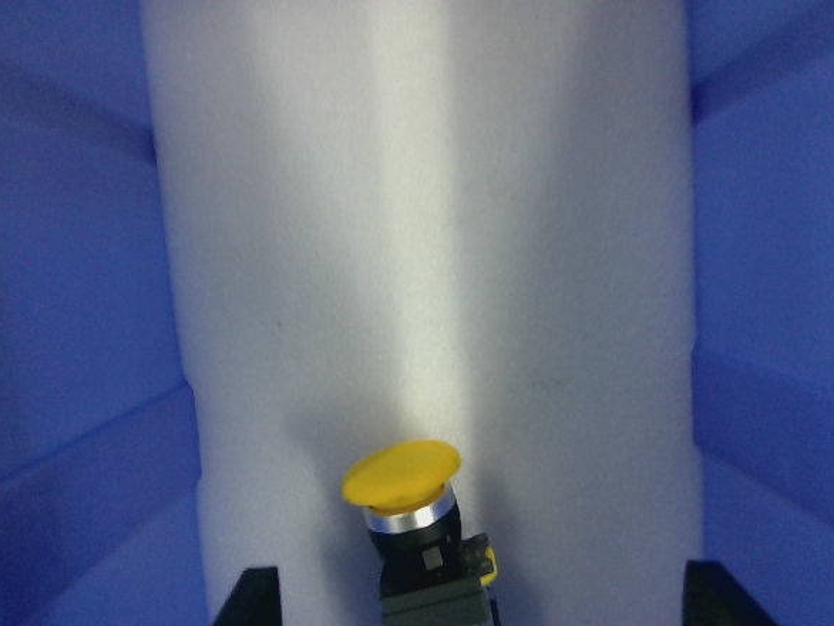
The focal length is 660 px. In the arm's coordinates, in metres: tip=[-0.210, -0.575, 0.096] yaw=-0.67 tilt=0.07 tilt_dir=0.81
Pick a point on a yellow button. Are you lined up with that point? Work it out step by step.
Yellow button: pixel (406, 484)
Going straight down, the gripper lands at: (463, 499)
Gap right in the image ≈ -0.019 m
Gap up in the image ≈ 0.013 m
Image right, in the arm's axes = (cos(yaw), sin(yaw)) = (cos(-0.67), sin(-0.67)) = (0.784, -0.621)
Image up, in the arm's axes = (-sin(yaw), cos(yaw)) = (0.621, 0.784)
Move = gap right × image right + gap up × image up = -0.019 × (0.784, -0.621) + 0.013 × (0.621, 0.784) = (-0.007, 0.022) m
New position = tip + move = (-0.210, -0.575) + (-0.007, 0.022) = (-0.217, -0.553) m
Distance to move = √((-0.007)² + 0.022²) = 0.023 m
Lined up (within 0.02 m)? 0.023 ≥ 0.02, so no
